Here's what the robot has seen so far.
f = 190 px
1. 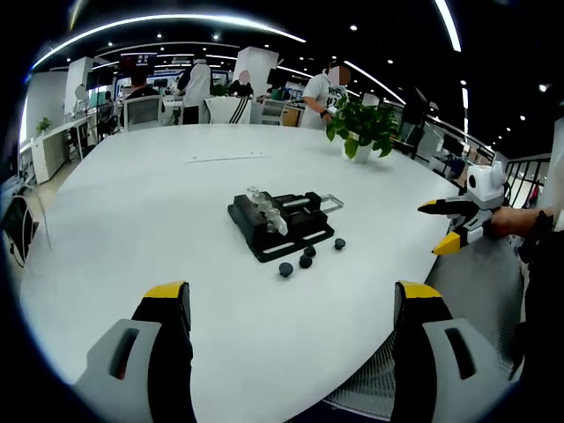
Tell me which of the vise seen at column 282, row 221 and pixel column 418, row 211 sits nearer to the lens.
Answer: The vise seen at column 282, row 221
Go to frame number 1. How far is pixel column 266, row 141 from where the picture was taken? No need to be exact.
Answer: 33 inches
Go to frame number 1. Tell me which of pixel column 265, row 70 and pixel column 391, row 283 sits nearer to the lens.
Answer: Pixel column 391, row 283
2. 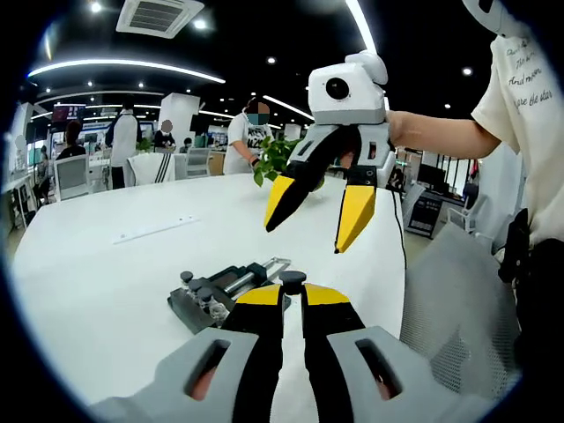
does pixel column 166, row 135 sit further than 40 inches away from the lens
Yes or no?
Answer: Yes
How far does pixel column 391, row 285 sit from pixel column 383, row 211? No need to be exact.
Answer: 24 inches
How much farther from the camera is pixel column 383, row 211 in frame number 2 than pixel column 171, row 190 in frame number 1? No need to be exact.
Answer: 21 inches
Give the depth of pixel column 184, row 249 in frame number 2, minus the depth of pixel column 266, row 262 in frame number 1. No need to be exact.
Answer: 4 inches
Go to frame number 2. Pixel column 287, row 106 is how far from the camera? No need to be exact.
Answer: 183 inches
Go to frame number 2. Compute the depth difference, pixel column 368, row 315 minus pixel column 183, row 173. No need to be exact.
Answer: -40 inches
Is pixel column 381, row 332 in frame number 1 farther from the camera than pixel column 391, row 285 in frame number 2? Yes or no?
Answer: No
